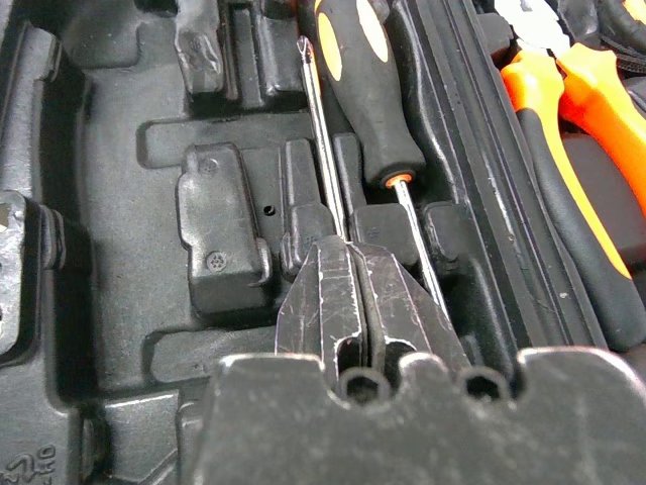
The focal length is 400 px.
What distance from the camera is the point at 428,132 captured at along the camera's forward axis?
0.118 metres

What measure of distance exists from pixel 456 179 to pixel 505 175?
0.012 meters

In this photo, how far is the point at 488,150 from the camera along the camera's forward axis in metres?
0.110

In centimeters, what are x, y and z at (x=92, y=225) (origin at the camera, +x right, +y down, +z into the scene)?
(-6.6, -0.4, 11.5)

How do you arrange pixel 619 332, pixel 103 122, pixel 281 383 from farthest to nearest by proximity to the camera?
1. pixel 103 122
2. pixel 619 332
3. pixel 281 383

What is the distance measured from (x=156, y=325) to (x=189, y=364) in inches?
0.55

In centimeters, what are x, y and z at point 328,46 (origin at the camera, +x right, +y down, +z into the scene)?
(0.3, -6.2, 12.7)

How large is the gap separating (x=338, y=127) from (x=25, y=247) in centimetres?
8.8

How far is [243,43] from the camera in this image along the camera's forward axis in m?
0.139

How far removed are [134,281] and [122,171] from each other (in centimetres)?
3.6

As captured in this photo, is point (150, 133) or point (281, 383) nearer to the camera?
point (281, 383)

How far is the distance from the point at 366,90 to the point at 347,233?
4.8 cm

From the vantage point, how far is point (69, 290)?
0.101 meters

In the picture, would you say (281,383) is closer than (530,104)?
Yes

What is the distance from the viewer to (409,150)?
0.377 feet

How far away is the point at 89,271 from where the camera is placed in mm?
109

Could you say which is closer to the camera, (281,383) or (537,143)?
(281,383)

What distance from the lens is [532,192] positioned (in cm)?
10.6

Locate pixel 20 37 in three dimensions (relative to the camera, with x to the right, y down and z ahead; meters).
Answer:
(-0.092, -0.062, 0.121)

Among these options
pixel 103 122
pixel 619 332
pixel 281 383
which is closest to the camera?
pixel 281 383

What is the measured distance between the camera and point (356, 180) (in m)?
0.112

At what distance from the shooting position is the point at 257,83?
0.134 meters
